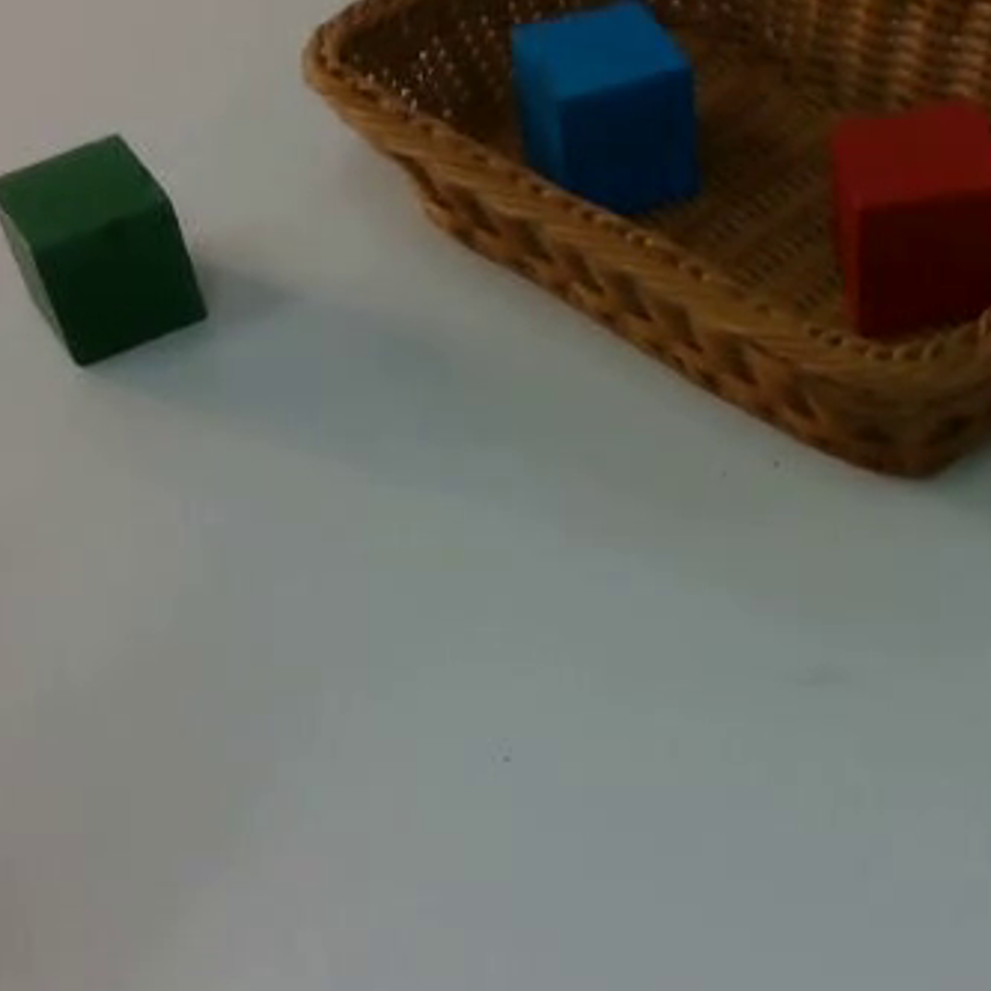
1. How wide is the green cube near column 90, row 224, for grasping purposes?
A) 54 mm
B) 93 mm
A
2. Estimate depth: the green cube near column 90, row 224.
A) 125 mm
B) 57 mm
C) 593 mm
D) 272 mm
C
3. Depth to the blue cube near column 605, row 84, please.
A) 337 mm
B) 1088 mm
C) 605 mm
C
